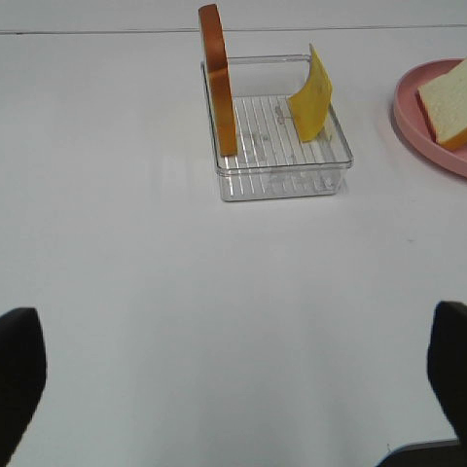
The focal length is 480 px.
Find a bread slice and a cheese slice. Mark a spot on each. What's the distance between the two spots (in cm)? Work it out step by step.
Bread slice: pixel (464, 109), depth ≈ 51.8 cm
Cheese slice: pixel (308, 104), depth ≈ 53.2 cm
Difference across the image ≈ 16.4 cm
Depth difference = 53.2 - 51.8 = 1.4 cm
Distance = √(difference across the image² + depth difference²) = √(16.4² + 1.4²) = 16.5 cm
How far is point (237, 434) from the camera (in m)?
0.332
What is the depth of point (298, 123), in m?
0.550
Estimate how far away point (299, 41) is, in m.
0.685
